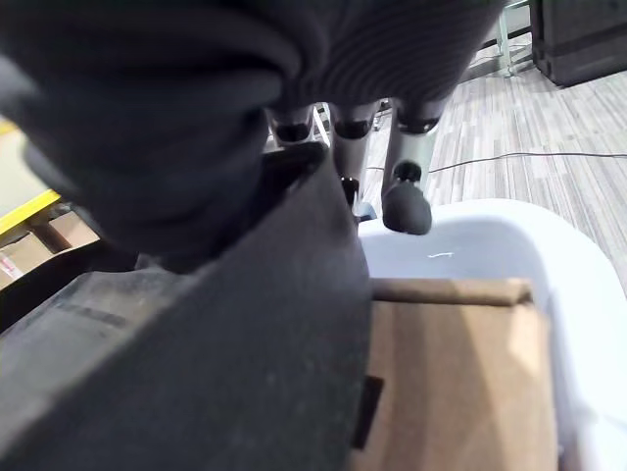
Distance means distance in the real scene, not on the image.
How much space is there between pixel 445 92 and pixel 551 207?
3.177ft

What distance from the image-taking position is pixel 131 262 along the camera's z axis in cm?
17.7

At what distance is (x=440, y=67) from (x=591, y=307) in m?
0.136

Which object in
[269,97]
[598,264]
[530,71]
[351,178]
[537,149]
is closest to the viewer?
[269,97]

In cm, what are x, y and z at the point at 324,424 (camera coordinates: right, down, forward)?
(0.7, 4.5, 8.0)

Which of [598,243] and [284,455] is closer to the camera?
[284,455]

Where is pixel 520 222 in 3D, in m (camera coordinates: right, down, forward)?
(0.139, -0.018, 0.193)

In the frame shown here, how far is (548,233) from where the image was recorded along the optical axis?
0.562 feet

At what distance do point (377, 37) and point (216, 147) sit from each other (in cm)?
4.1

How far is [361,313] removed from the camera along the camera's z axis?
102 millimetres

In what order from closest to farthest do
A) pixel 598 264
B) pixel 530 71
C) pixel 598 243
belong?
1. pixel 598 264
2. pixel 598 243
3. pixel 530 71

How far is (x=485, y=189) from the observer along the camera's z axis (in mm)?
975

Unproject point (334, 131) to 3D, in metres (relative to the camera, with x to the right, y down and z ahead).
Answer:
(0.014, -0.046, 0.118)

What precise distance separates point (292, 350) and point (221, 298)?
23mm

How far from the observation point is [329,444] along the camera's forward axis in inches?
3.17

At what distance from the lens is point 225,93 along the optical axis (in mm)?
51

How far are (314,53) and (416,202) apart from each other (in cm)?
7.3

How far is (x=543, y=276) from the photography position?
0.160m

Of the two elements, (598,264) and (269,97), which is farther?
(598,264)

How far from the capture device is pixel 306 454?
0.240 ft

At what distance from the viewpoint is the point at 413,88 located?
8.2 centimetres

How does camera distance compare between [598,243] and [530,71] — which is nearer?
[598,243]

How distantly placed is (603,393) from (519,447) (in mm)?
62
